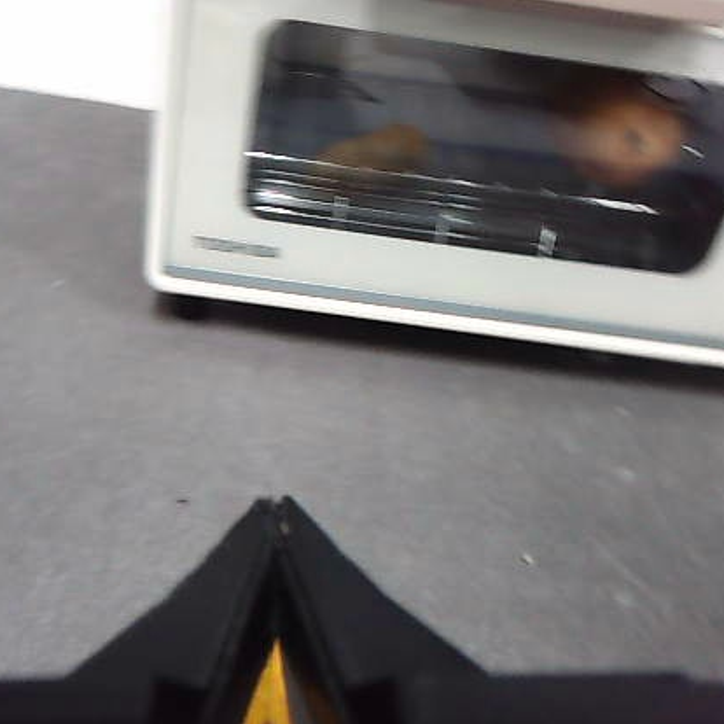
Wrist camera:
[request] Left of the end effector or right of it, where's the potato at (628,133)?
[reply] right
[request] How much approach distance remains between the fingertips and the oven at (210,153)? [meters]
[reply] 0.265
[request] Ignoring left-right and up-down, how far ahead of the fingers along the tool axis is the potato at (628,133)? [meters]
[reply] 0.253
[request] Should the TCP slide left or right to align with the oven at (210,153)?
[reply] left
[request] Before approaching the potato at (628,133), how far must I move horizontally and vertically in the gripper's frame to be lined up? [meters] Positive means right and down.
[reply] (0.152, -0.043)
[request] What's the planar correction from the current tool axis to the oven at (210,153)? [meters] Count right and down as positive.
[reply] (-0.030, -0.034)
